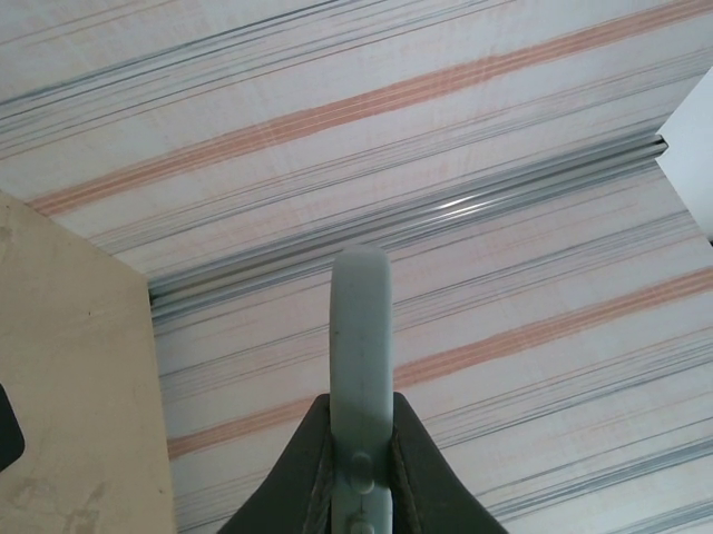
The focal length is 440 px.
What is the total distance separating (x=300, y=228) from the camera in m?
0.730

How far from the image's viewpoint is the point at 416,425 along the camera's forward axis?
0.263ft

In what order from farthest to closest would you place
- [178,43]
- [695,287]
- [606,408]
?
[695,287], [606,408], [178,43]

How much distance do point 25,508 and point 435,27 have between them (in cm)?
58.7

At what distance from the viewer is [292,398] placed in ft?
2.306

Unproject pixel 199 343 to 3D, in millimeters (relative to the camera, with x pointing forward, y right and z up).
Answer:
(748, -262, -137)

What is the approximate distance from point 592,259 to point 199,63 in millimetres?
677

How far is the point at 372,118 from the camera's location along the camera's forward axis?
0.533m

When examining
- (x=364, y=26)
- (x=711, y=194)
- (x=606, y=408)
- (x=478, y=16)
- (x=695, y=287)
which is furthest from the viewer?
(x=711, y=194)

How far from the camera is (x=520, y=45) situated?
1.624ft

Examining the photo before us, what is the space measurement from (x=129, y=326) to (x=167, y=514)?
26.2cm

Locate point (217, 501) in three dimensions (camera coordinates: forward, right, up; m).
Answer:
(0.658, -0.205, -0.363)

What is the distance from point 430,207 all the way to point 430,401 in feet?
1.076

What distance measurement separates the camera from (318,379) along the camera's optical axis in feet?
2.331

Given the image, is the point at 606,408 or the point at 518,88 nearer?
the point at 518,88

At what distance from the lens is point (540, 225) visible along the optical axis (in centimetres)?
77.2

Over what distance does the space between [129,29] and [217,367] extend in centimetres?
53.0

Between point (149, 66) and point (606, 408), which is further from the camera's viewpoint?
point (606, 408)

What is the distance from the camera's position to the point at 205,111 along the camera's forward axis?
0.451 m

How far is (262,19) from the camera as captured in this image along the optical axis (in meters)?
0.376

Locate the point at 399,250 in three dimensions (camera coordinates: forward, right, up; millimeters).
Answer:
(778, 85, 24)

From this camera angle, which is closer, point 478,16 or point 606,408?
point 478,16

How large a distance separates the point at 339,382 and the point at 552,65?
1.942ft
